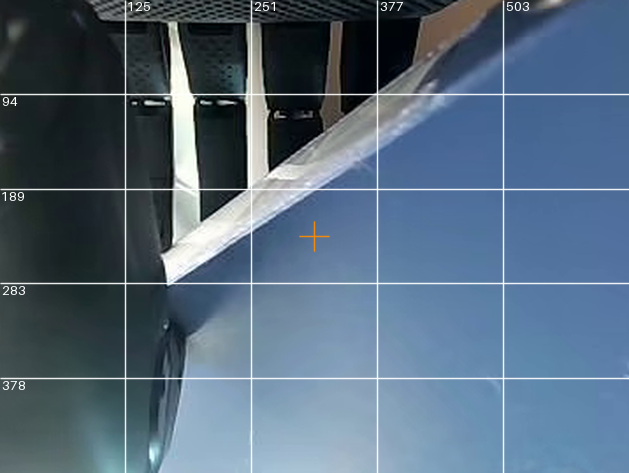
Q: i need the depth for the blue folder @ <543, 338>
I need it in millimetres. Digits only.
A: 79
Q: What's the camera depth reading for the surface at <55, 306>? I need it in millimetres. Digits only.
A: 66
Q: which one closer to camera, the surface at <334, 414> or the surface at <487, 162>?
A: surface at <487, 162>
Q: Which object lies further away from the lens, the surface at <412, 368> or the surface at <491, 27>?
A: surface at <412, 368>
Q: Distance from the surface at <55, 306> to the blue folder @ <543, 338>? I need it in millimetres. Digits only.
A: 67
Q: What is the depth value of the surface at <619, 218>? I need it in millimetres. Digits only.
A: 67
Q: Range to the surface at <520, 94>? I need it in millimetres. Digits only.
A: 63
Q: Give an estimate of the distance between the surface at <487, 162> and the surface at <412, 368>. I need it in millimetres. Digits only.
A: 39
